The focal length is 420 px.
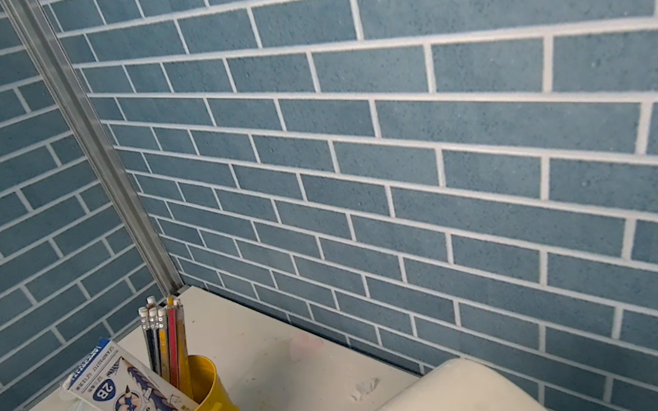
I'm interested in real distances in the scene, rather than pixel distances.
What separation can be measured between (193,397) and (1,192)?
439 mm

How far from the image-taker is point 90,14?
2.005 feet

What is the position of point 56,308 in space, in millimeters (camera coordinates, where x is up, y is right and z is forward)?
(-160, -436, 762)

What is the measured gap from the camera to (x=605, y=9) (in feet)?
0.785

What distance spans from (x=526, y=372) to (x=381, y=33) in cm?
35.5

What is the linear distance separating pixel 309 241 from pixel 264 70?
0.202 m

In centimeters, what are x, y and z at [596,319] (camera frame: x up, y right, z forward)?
(-9.4, 23.9, 33.7)

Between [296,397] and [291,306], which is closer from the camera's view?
[296,397]

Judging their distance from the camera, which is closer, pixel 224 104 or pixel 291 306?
pixel 224 104

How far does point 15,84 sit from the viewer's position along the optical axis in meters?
0.692

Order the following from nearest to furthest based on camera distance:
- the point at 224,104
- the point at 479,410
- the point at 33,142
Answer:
the point at 479,410 → the point at 224,104 → the point at 33,142

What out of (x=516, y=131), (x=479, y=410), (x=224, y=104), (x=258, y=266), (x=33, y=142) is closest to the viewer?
(x=479, y=410)

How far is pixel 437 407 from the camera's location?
207 mm

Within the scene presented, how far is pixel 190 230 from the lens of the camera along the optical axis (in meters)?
0.752

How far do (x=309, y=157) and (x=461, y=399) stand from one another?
0.314m

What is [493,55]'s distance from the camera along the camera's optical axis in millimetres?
294

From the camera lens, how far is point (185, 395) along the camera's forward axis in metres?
0.455

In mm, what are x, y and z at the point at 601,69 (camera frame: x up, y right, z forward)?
(83, 179, 253)

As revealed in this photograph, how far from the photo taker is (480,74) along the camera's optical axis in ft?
1.008

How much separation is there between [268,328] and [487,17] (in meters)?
0.539

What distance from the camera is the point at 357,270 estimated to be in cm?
51.6

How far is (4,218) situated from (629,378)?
2.740 feet
